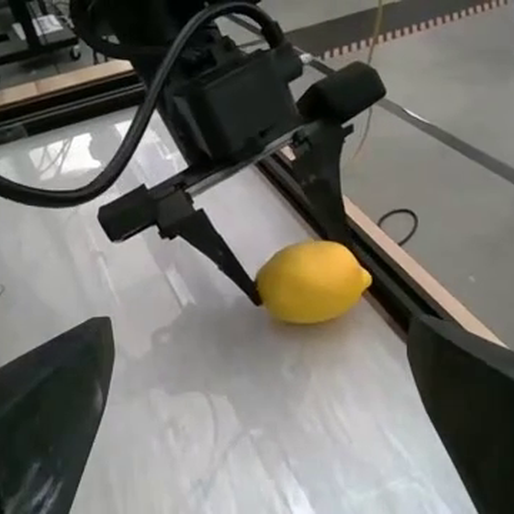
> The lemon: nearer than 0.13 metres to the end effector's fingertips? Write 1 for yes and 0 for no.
0
